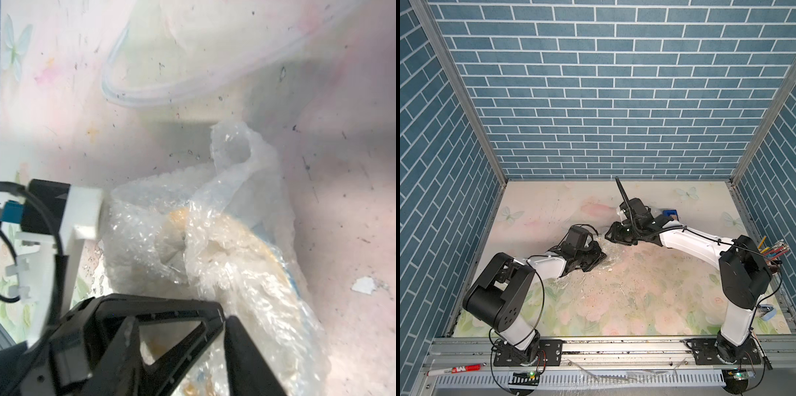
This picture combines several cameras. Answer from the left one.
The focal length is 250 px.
For alignment with the bowl at pixel [238, 251], what lateral step should the arm take in m? Answer: Close to 0.035 m right.
